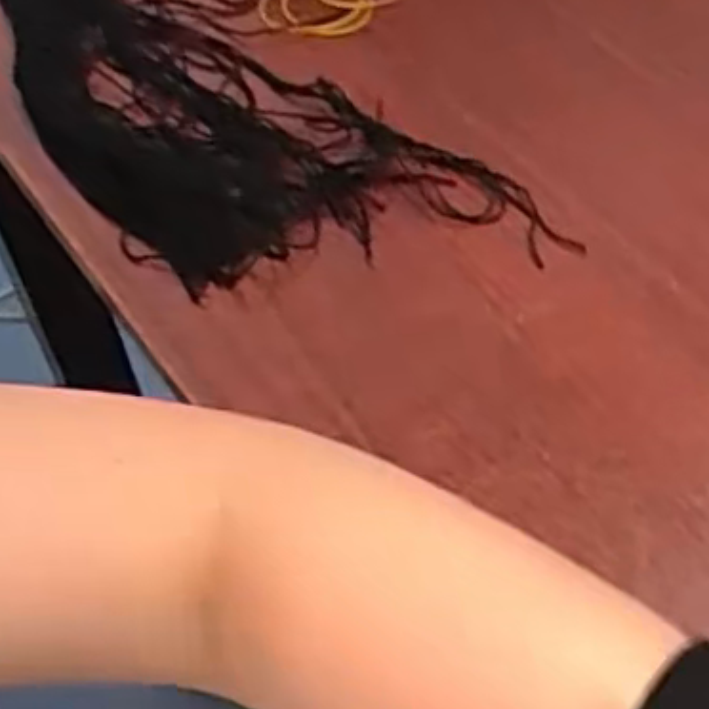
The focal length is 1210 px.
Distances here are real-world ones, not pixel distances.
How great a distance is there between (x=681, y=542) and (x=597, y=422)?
52 mm

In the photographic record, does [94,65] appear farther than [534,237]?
Yes

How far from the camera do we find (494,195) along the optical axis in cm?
49.1

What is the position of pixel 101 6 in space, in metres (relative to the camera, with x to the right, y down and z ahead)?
(-0.118, -0.163, 0.577)

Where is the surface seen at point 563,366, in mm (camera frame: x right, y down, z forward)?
(75, 4, 433)

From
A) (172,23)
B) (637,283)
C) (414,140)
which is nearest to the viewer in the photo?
(637,283)

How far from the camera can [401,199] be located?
1.604 ft

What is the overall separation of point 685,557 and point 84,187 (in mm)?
282

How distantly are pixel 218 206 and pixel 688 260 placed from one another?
0.613 feet

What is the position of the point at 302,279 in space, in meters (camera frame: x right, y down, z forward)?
(-0.020, -0.029, 0.466)

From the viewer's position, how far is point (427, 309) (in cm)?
44.8

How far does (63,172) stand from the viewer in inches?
20.09

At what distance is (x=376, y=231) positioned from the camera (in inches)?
18.85

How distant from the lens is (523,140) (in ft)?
1.677

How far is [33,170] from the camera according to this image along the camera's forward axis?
20.20 inches

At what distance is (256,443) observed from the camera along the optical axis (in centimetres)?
31.0

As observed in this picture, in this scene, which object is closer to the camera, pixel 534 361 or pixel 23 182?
pixel 534 361

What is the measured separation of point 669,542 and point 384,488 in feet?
0.437

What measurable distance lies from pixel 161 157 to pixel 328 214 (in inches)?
3.11

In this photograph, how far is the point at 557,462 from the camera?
41.0cm

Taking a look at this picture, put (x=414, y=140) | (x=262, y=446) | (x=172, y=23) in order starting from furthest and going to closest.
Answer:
(x=172, y=23) > (x=414, y=140) > (x=262, y=446)

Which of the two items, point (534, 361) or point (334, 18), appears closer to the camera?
point (534, 361)

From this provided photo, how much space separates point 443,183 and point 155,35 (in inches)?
6.37
